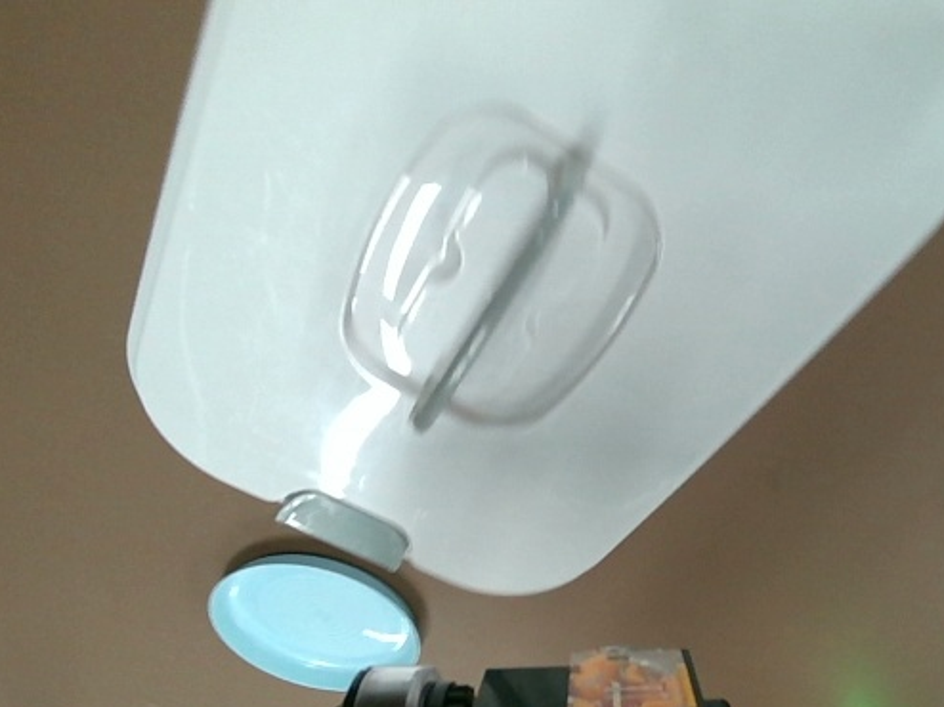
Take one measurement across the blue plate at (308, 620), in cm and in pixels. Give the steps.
True size: about 18.8 cm
Edge pixels: (215, 588), (418, 656)
Size in the image = sqrt((418 - 215)^2 + (656 - 588)^2) = 214 px
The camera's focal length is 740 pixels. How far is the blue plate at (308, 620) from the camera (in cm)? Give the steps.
Distance = focal length * true size / size in the image = 740 * 18.8 / 214 = 65.0 cm
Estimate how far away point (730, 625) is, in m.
0.657
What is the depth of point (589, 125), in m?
0.238
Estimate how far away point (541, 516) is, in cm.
36.1
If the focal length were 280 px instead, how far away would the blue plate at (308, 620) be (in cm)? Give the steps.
Distance = focal length * true size / size in the image = 280 * 18.8 / 214 = 24.6 cm
